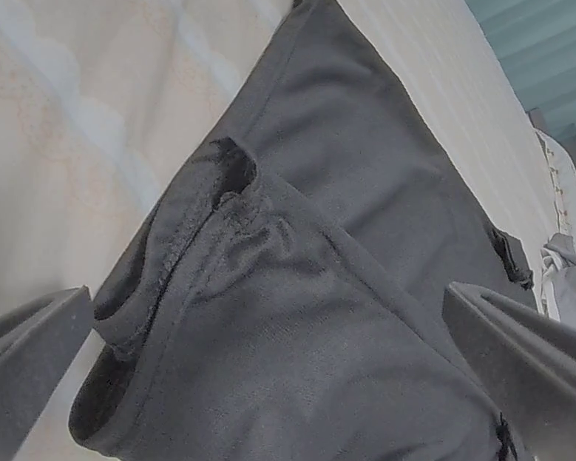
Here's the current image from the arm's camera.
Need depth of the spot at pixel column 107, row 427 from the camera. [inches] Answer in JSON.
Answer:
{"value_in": 4.8}
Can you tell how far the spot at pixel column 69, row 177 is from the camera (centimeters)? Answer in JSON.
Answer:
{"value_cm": 12.4}
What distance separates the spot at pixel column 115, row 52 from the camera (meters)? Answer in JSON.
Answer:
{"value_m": 0.139}
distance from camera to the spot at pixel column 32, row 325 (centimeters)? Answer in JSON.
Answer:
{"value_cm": 7.5}
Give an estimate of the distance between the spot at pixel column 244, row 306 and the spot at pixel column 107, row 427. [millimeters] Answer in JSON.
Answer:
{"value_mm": 76}
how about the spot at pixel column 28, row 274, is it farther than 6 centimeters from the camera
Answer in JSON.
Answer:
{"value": true}
